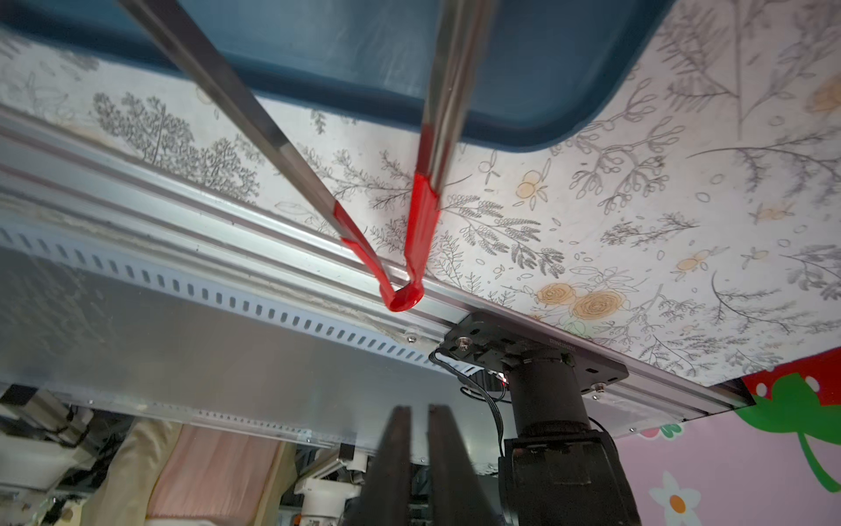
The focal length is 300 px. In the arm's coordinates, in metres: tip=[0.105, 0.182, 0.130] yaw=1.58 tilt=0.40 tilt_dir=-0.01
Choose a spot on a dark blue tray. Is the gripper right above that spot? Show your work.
Dark blue tray: pixel (337, 55)
Spot straight below the gripper: (419, 184)
Error right in the picture ~ -0.036 m
Error up in the picture ~ 0.063 m
Picture right, in the arm's axes = (cos(yaw), sin(yaw)) = (cos(1.58), sin(1.58)) = (-0.009, 1.000)
Picture up, in the arm's axes = (-sin(yaw), cos(yaw)) = (-1.000, -0.009)
Move = error right * picture right + error up * picture up = -0.036 * (-0.009, 1.000) + 0.063 * (-1.000, -0.009) = (-0.063, -0.037) m
Goal = tip + move = (0.105, 0.182) + (-0.063, -0.037) = (0.042, 0.145) m
Length of the move = sqrt((-0.063)**2 + (-0.037)**2) = 0.073 m
Lined up (within 0.02 m)? 0.073 >= 0.02, so no
